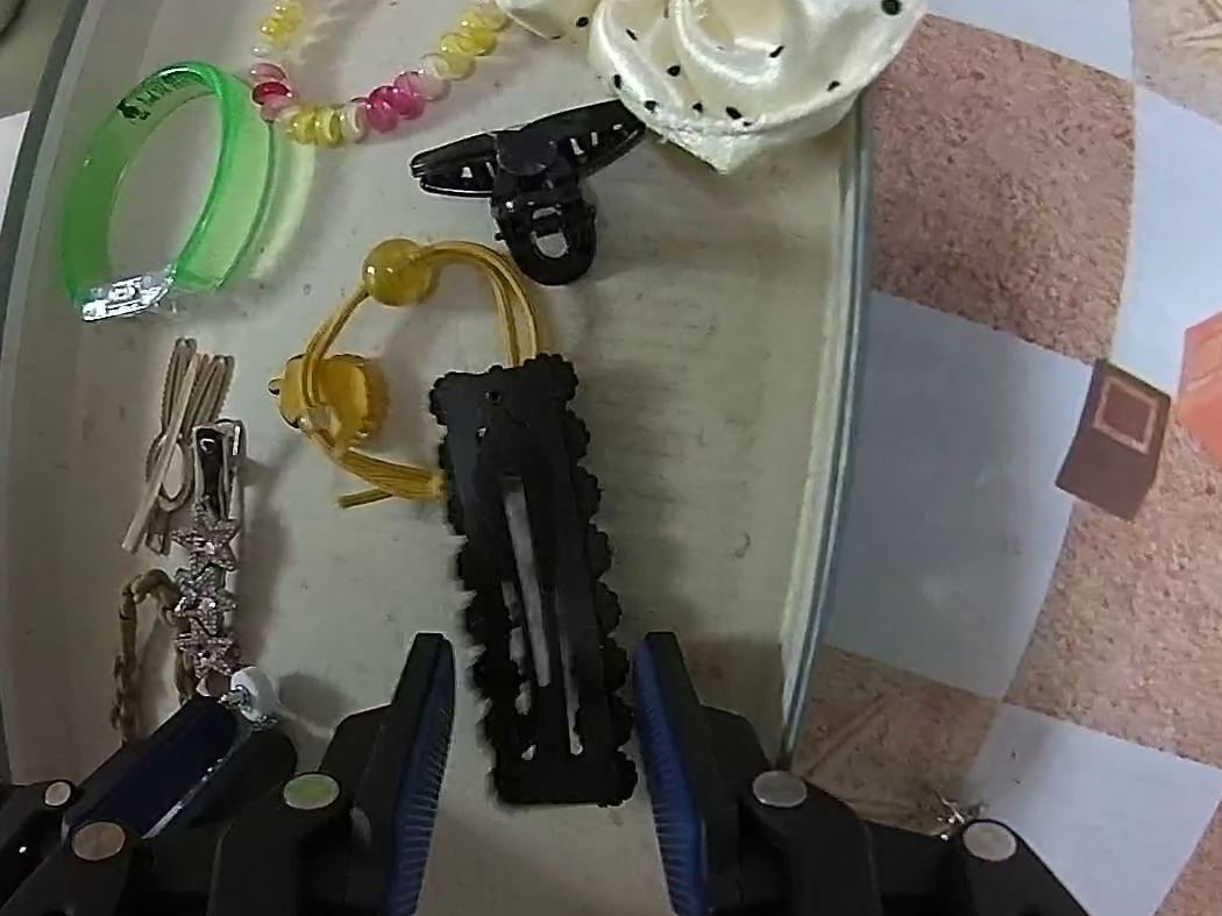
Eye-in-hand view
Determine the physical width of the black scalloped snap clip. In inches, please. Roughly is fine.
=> 1 inch
